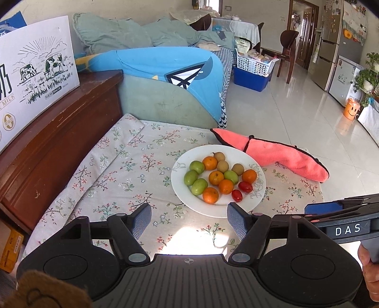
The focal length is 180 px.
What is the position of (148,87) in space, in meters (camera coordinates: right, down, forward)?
(-0.122, -0.226, 0.478)

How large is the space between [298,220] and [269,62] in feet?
5.794

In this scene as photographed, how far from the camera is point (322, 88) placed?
2.246 m

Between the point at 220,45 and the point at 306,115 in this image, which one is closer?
the point at 306,115

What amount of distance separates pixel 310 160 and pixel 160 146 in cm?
40.1

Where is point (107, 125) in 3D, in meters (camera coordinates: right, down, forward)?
(-0.238, -0.112, 0.466)

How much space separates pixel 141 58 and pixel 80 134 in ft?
0.867

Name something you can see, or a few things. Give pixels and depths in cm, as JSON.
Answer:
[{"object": "pink cloth", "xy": [279, 154], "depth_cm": 39.4}, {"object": "white plate", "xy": [259, 189], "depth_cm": 34.8}, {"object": "dark wooden cabinet", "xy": [47, 147], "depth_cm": 25.6}, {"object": "blue cover", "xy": [165, 78], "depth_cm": 44.8}]

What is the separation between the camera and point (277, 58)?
1.432m

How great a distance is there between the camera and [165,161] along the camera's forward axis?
425mm

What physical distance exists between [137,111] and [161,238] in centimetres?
41.3

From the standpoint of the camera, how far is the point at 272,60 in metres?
1.366

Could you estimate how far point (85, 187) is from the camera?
0.336 m

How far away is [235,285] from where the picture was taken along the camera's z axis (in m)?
0.046

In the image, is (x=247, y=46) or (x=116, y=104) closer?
(x=116, y=104)

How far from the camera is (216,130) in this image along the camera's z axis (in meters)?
0.462

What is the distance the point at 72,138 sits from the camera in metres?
0.328

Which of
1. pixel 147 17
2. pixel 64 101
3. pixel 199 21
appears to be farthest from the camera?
pixel 199 21
